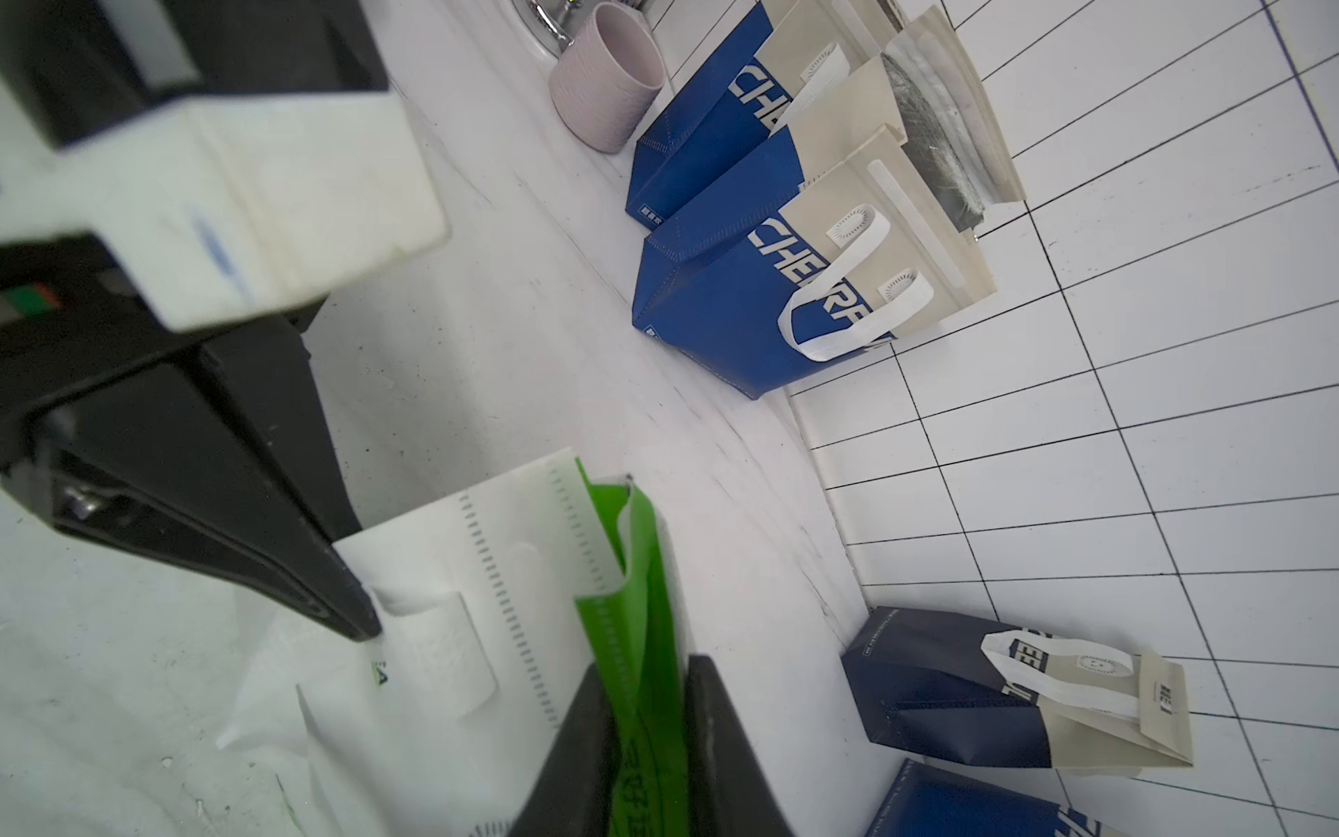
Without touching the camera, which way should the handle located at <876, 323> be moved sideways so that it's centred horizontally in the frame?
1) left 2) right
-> 1
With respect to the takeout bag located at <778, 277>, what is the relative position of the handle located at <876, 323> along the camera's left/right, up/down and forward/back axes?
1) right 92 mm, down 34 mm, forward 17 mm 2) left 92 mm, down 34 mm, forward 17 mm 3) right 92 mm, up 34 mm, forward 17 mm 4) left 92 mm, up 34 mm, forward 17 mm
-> 1
